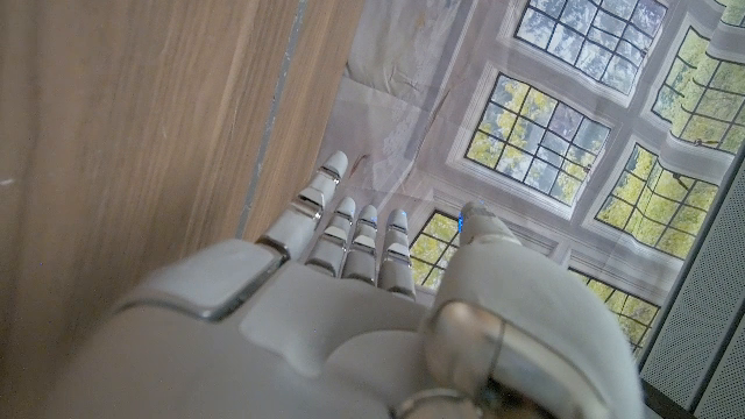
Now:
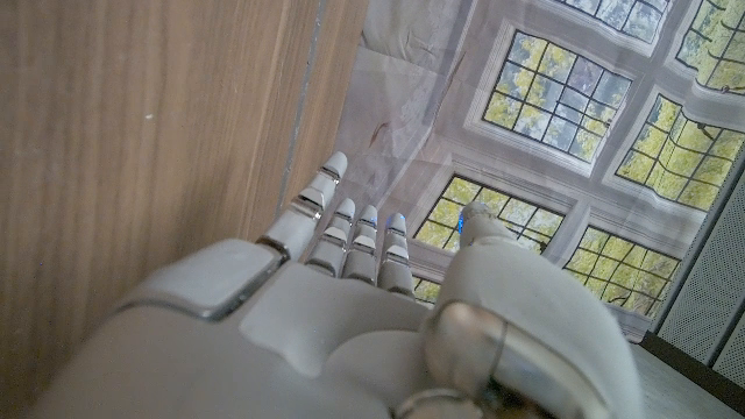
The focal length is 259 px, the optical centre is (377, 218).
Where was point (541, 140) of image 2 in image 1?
[523, 181]
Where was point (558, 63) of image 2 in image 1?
[539, 107]
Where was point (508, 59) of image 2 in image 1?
[491, 100]
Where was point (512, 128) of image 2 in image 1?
[494, 168]
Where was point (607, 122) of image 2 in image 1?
[586, 167]
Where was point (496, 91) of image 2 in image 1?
[479, 130]
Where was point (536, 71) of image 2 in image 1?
[518, 113]
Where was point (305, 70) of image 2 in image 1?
[271, 105]
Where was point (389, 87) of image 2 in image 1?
[371, 119]
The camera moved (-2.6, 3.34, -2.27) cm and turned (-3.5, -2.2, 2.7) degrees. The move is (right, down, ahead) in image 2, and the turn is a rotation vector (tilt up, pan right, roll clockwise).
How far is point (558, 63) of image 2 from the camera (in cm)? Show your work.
Match in image 1: (539, 107)
Lens distortion: small, but non-square pixels can throw off triangulation
Depth by eye ≈ 52.2 cm
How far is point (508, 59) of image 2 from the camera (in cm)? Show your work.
Match in image 1: (491, 100)
Lens distortion: small, but non-square pixels can throw off triangulation
Depth by eye ≈ 52.1 cm
